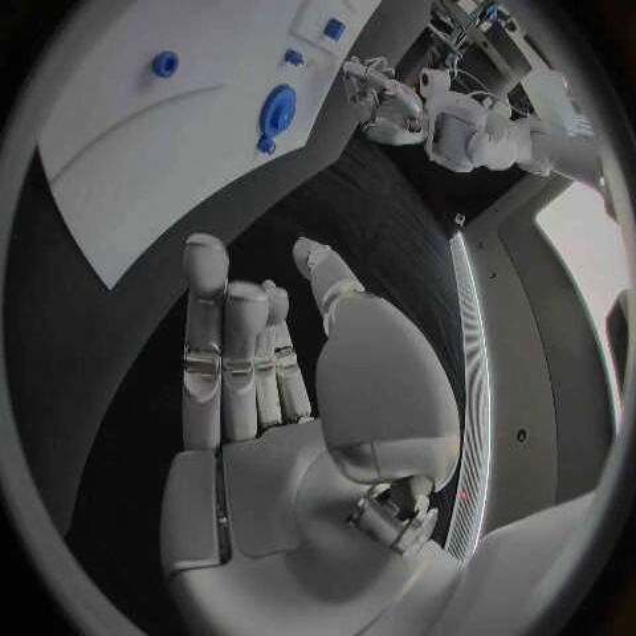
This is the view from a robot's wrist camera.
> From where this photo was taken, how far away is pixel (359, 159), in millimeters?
1593 millimeters.
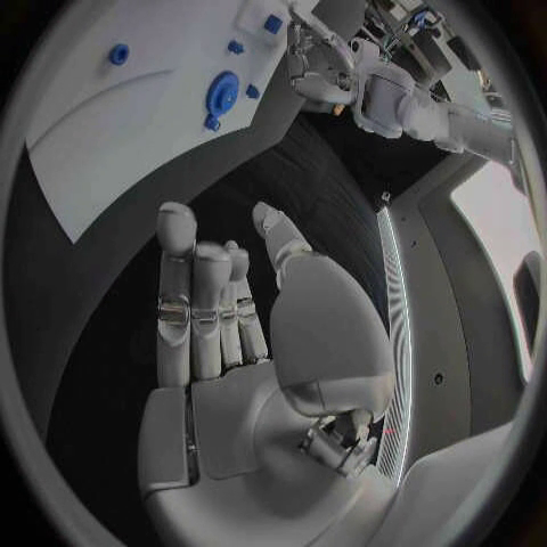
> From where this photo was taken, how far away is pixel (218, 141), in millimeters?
269 millimeters.
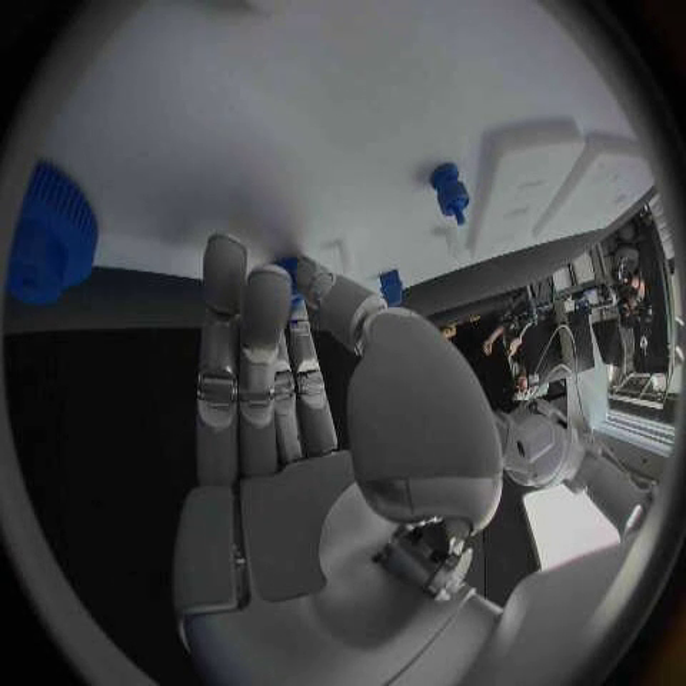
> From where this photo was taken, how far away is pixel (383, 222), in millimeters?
99 millimeters.
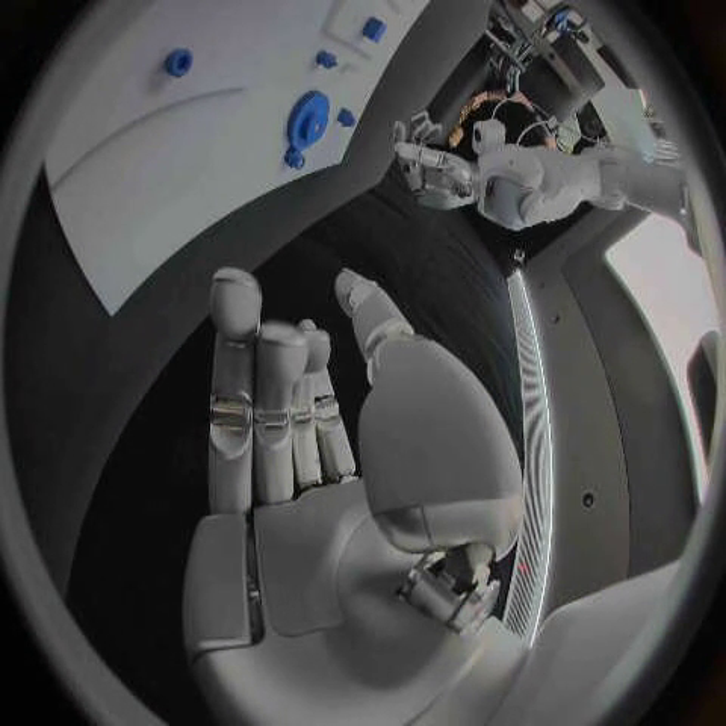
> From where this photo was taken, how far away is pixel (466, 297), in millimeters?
1375 millimeters.
